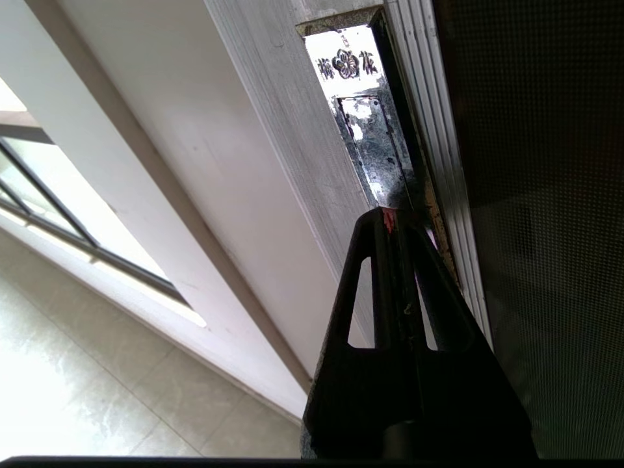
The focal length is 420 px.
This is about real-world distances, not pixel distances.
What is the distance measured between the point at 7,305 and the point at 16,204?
2.661ft

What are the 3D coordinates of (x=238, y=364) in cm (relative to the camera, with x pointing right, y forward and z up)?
(-25.9, 159.1, -47.8)

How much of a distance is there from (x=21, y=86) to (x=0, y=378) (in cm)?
238.7

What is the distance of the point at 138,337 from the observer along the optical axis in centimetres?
244.0

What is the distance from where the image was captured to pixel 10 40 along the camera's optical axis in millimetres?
793

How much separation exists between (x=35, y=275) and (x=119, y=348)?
5.044ft

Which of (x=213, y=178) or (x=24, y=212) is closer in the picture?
(x=213, y=178)

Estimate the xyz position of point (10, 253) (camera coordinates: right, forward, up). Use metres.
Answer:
(-2.596, 3.978, -0.173)

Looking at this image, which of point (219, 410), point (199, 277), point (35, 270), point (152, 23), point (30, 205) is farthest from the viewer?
point (35, 270)

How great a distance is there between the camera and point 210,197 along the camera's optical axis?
800 mm

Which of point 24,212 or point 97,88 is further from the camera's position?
point 24,212

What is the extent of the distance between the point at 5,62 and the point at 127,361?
1.80 m

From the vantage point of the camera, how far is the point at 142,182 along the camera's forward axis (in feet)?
2.86

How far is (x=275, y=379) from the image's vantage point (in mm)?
1378

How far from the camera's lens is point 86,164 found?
3.363 ft

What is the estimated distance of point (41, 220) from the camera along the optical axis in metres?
2.73

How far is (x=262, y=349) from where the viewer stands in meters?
1.21

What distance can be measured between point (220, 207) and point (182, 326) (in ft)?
3.61

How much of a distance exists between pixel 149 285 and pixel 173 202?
1070 mm

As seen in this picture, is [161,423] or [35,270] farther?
[35,270]

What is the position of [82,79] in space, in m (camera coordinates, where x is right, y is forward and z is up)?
(-0.364, 0.722, 0.247)

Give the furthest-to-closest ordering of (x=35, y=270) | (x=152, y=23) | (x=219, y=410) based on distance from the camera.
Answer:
(x=35, y=270) → (x=219, y=410) → (x=152, y=23)

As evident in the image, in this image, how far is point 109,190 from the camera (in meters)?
1.06
